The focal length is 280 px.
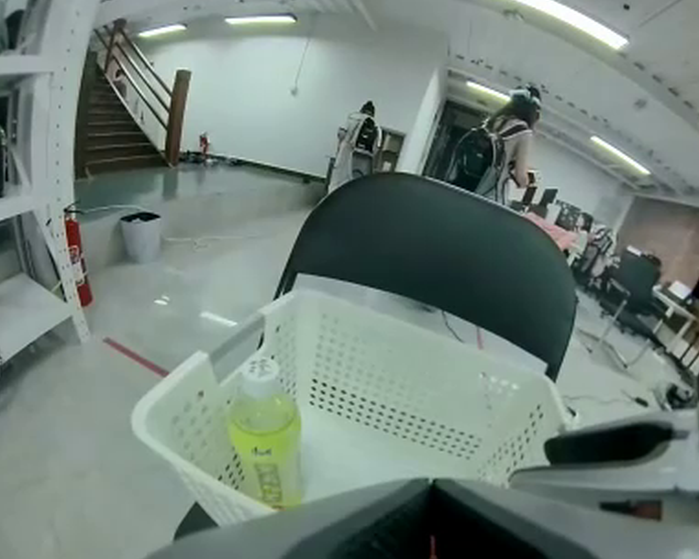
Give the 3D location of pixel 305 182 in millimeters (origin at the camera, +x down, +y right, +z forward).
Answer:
(-1476, -691, 4348)

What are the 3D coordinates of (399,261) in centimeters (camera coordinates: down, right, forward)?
(-2.8, 7.0, 39.9)

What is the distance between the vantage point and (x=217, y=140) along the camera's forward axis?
4625 millimetres

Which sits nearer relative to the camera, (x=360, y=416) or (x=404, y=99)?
(x=360, y=416)

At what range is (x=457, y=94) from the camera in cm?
475.6

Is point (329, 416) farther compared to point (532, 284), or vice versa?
point (329, 416)

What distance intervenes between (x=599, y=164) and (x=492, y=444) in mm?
6444

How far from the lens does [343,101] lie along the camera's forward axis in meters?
3.876

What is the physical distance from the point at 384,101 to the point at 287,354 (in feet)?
14.016

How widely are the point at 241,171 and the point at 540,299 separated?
15.370ft

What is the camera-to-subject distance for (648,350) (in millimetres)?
2172

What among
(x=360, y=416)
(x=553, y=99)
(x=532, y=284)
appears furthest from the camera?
(x=553, y=99)

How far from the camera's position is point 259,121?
4346mm

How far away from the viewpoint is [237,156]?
4.629m

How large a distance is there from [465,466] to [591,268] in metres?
3.949

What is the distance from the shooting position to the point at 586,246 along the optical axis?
291.2cm

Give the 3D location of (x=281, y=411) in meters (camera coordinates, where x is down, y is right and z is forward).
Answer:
(0.102, -0.058, 0.208)

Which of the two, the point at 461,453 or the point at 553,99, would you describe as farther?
the point at 553,99

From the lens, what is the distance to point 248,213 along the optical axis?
296.4cm

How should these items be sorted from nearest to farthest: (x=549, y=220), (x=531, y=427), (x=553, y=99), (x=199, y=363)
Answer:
(x=199, y=363) → (x=531, y=427) → (x=549, y=220) → (x=553, y=99)

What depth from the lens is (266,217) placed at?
3090 mm

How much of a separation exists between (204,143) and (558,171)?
645.3 cm

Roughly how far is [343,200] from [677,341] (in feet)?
16.235
